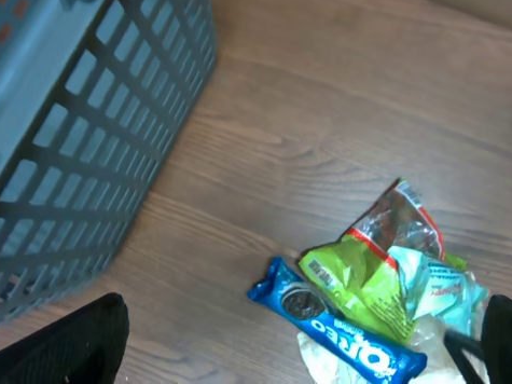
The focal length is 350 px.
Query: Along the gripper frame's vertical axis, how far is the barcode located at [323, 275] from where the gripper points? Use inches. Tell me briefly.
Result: It's 7.3 in down in the gripper's frame.
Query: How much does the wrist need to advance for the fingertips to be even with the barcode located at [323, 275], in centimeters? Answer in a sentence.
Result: The approach-axis offset between the TCP and the barcode located at [323, 275] is 24.1 cm.
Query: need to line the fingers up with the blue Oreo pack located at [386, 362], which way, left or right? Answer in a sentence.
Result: Relative to my fingers, the blue Oreo pack located at [386, 362] is on my right.
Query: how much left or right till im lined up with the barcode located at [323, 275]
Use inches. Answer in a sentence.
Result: Laterally, the barcode located at [323, 275] lies away from the gripper tips by 1.1 in right.
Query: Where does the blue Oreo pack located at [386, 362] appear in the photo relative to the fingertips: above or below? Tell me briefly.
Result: In the photo, the blue Oreo pack located at [386, 362] is below the fingertips.
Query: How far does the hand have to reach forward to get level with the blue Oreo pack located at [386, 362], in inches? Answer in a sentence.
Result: The axial distance from the jaws to the blue Oreo pack located at [386, 362] is 6.4 in.
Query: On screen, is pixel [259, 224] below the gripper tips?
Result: No.
